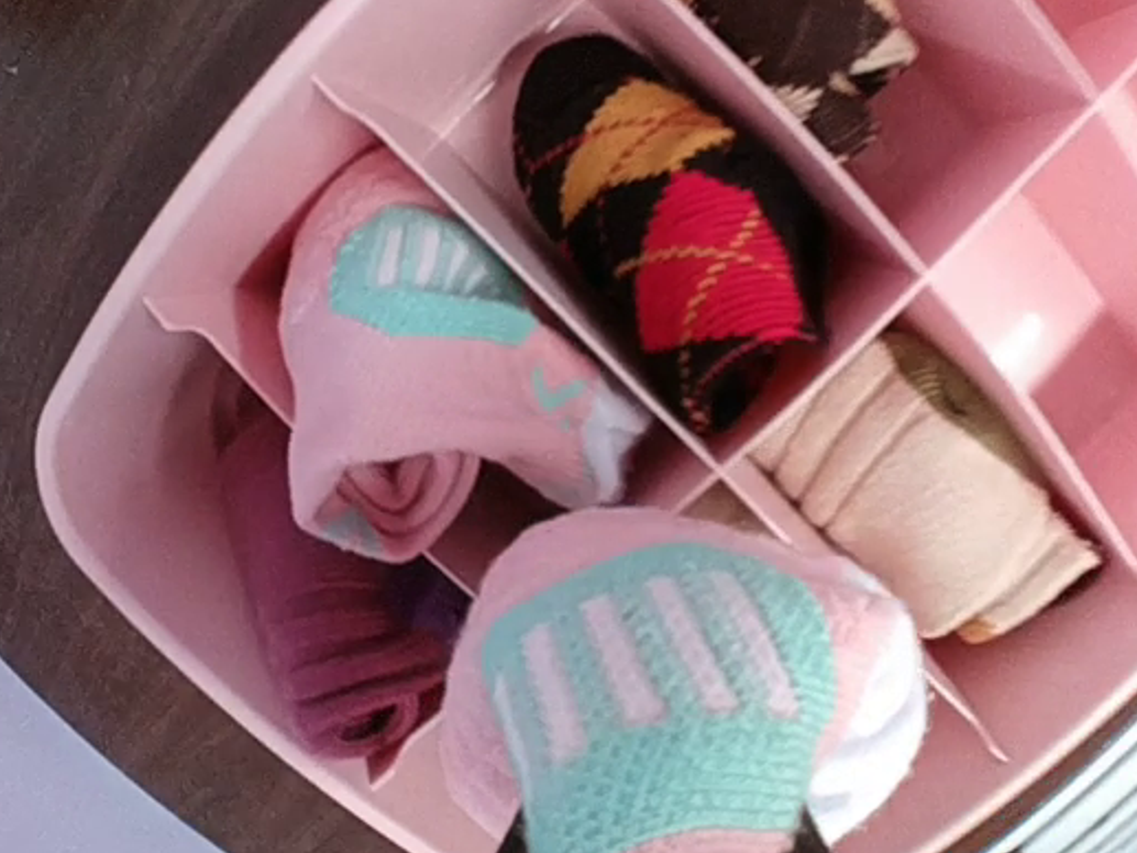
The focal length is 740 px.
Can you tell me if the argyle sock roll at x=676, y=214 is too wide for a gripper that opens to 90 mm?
no
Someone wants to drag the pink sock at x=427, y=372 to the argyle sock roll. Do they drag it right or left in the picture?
right
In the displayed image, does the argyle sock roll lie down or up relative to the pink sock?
up
